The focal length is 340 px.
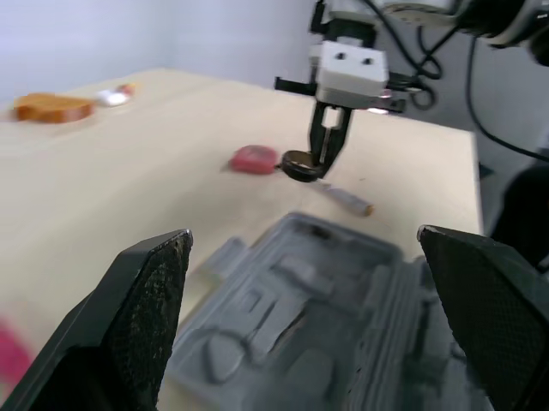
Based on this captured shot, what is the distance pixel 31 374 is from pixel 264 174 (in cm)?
40.8

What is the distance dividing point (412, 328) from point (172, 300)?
8.21 inches

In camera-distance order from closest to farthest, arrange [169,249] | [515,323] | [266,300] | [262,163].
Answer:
[515,323] < [169,249] < [266,300] < [262,163]

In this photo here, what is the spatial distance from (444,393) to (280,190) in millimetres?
269

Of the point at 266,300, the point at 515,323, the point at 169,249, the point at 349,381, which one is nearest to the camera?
the point at 515,323

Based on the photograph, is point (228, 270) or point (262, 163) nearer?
point (228, 270)

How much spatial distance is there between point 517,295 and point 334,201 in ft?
1.12

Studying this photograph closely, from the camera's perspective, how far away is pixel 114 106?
650 millimetres

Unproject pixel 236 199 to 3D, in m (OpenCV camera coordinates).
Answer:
(-0.048, -0.006, 0.397)

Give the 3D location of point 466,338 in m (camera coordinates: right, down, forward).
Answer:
(0.044, 0.031, 0.079)

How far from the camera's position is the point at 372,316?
0.24m

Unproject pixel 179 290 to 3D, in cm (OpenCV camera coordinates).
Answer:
(-2.7, 2.4, 9.3)

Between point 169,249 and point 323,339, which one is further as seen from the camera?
point 323,339

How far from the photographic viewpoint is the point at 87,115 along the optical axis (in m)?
0.60

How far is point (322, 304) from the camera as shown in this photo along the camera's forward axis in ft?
0.86

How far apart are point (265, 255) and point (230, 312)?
0.224 ft

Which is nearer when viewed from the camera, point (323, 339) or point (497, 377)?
point (497, 377)

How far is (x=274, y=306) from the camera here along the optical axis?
25.5 centimetres

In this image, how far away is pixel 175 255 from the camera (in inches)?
3.57

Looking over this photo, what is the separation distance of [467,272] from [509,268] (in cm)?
1.2

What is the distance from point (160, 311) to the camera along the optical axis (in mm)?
75

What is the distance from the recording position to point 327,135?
346 mm

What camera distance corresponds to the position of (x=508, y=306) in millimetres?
64
